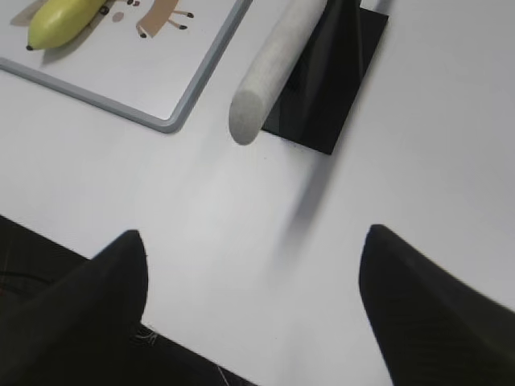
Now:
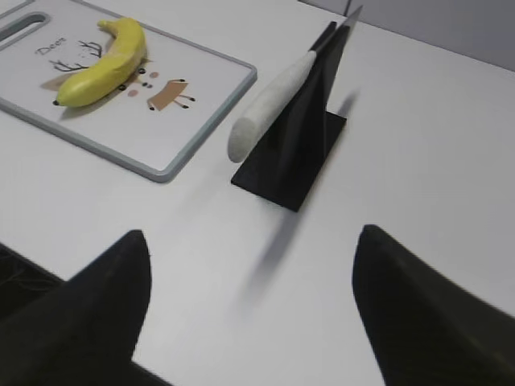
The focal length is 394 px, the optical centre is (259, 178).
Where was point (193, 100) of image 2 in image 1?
[191, 16]
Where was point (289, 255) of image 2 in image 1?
[322, 210]
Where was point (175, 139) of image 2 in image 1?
[176, 75]
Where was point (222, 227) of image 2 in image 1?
[243, 183]
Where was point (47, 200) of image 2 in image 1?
[48, 170]
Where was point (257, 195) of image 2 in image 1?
[281, 137]
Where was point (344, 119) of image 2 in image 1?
[386, 17]
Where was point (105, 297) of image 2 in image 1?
on the gripper
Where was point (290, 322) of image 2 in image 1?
[327, 288]
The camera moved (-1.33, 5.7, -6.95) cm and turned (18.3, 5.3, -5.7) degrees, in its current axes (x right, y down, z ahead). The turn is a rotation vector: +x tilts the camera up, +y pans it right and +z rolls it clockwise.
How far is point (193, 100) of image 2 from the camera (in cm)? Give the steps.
Same point in image 1: (191, 16)
Lens distortion: small
With the camera's turn undone = (191, 16) rotated by (-18.3, -5.3, 5.7) degrees = (169, 141)
Parallax in y = 141 - 100 = 41 px
Pixels from centre = 141 - 178 = -37 px
Depth = (focal length * move down - pixels from centre * move ahead) / parallax = (394 * 5.7 - (-37) * (-6.95)) / 41 = (2245.8 - 257.15) / 41 = 1988.65 / 41 = 48.5 cm
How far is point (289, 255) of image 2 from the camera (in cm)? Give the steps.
Same point in image 1: (322, 210)
Lens distortion: small
With the camera's turn undone = (322, 210) rotated by (-18.3, -5.3, 5.7) degrees = (278, 349)
Parallax in y = 349 - 255 = 94 px
Pixels from centre = 349 - 178 = 171 px
Depth = (focal length * move down - pixels from centre * move ahead) / parallax = (394 * 5.7 - 171 * (-6.95)) / 94 = (2245.8 - (-1188.45)) / 94 = 3434.25 / 94 = 36.5 cm
